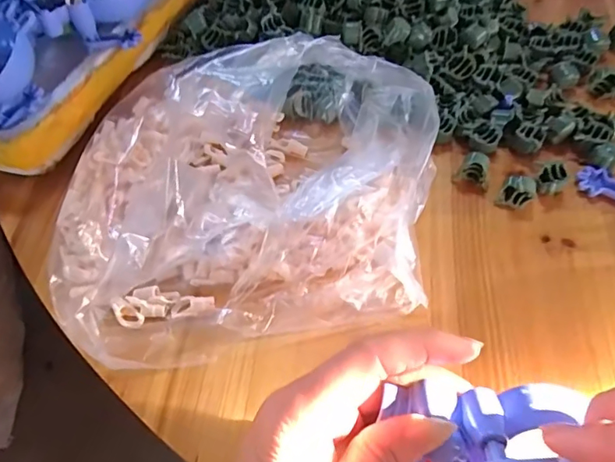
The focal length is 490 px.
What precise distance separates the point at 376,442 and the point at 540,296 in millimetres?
143

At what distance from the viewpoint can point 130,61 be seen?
353 millimetres

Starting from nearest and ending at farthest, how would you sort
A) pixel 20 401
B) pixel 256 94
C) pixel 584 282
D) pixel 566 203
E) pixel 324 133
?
pixel 256 94, pixel 584 282, pixel 566 203, pixel 324 133, pixel 20 401

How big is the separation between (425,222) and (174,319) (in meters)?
0.156

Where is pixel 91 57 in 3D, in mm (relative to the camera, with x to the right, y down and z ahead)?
(-148, -119, 329)

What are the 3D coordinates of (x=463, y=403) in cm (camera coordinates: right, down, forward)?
(6.0, 6.7, 19.7)

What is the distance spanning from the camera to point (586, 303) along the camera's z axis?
27.2 centimetres

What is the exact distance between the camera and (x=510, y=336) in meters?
0.265

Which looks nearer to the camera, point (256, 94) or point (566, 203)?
point (256, 94)

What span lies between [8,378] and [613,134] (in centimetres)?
109.0

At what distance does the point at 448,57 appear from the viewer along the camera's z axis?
0.349 meters

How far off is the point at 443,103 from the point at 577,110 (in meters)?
0.084

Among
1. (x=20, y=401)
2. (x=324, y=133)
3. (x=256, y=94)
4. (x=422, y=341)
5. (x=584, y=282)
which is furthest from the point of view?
(x=20, y=401)

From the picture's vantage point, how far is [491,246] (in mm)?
292

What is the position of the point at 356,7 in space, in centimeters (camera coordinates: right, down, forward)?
(3.6, -16.4, 36.6)

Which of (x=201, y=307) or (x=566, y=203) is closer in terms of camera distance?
(x=201, y=307)

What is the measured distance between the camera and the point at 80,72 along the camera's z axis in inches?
12.49

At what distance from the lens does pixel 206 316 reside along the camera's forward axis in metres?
0.268

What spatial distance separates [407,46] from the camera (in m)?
0.359

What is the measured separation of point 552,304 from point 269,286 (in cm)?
15.1

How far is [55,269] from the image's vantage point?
27.4 centimetres

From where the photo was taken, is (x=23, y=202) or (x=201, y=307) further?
(x=23, y=202)

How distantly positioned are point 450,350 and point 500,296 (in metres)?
0.099
